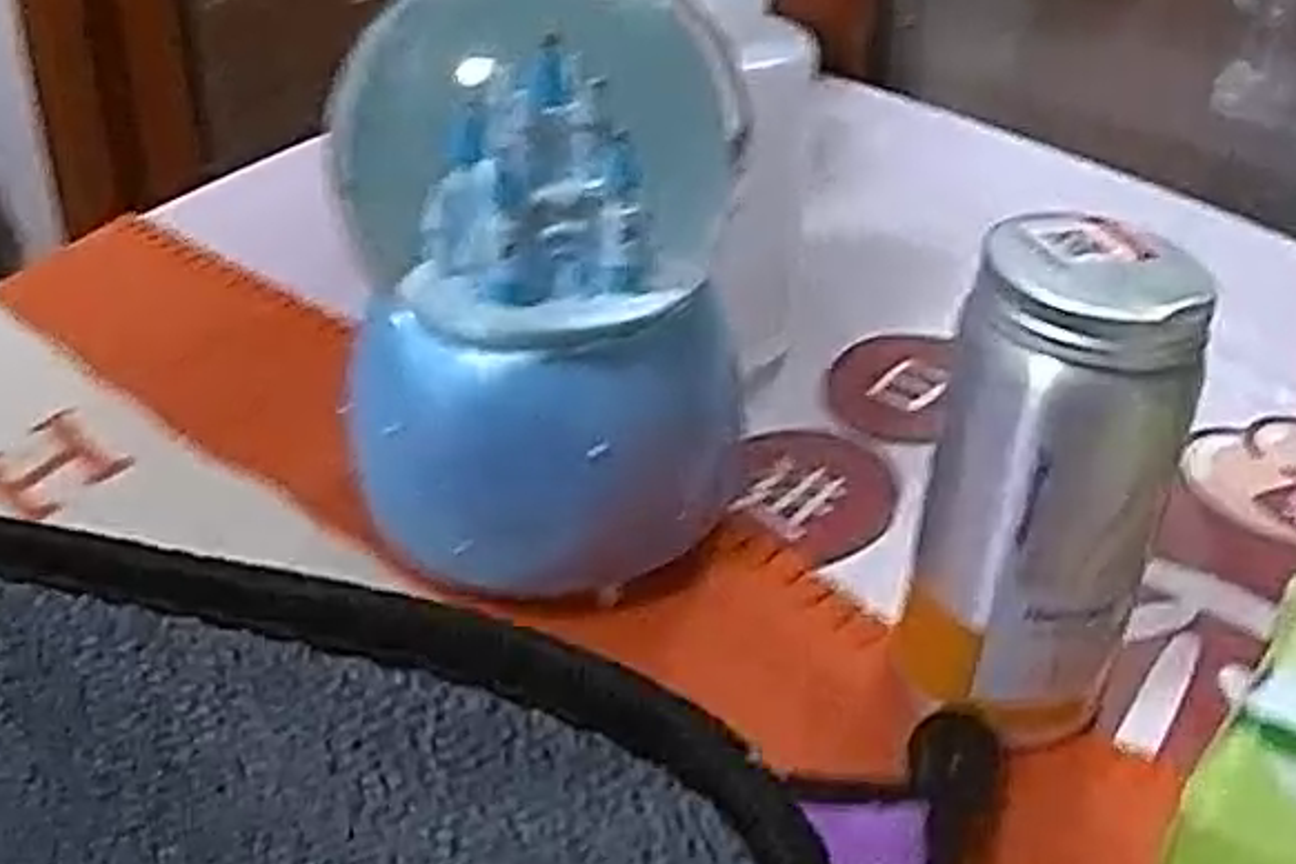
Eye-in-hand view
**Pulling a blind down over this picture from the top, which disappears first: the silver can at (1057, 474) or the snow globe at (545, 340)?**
the snow globe

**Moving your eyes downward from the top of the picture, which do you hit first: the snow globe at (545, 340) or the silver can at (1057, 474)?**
the snow globe

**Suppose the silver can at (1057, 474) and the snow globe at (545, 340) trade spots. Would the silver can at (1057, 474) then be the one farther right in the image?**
no

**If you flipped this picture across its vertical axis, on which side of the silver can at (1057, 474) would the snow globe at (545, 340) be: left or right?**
right

